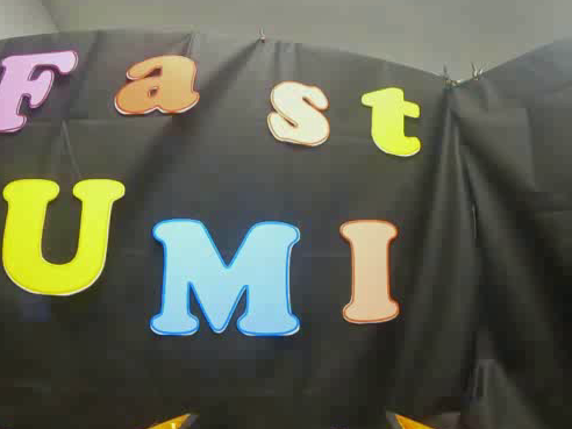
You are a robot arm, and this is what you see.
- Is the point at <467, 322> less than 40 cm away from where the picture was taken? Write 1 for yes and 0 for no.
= 0
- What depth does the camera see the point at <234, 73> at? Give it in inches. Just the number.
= 40
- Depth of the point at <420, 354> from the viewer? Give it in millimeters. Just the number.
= 910
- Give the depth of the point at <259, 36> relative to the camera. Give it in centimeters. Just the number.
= 111
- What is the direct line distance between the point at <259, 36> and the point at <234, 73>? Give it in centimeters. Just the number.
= 23
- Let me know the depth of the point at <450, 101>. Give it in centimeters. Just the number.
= 125
